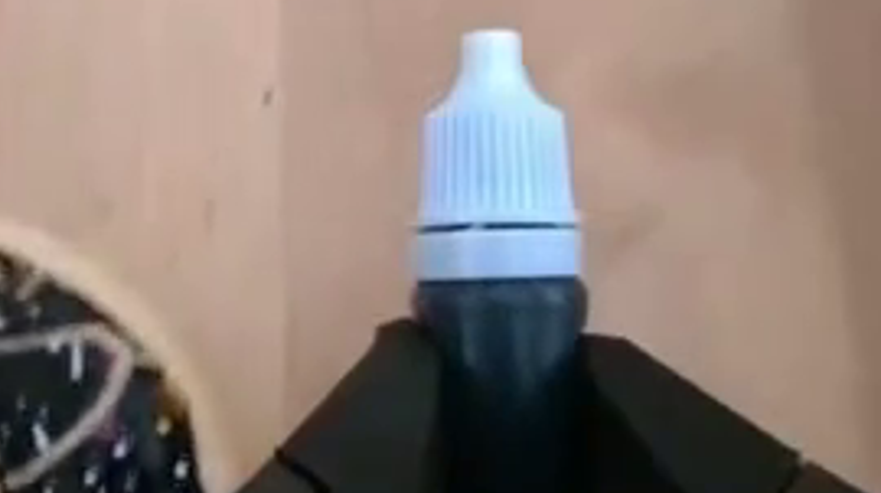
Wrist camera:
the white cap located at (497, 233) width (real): 14 millimeters
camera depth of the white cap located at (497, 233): 98 millimeters
